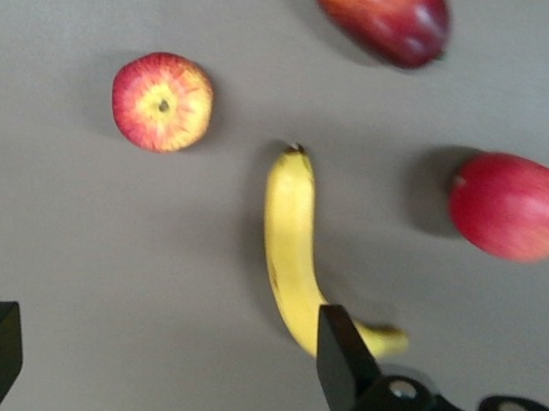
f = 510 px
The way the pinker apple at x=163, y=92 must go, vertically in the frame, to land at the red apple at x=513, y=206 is down.
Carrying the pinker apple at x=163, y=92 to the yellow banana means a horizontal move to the right in the frame.
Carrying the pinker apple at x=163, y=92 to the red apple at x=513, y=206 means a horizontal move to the right in the frame.
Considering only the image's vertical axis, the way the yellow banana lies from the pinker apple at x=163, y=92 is down.
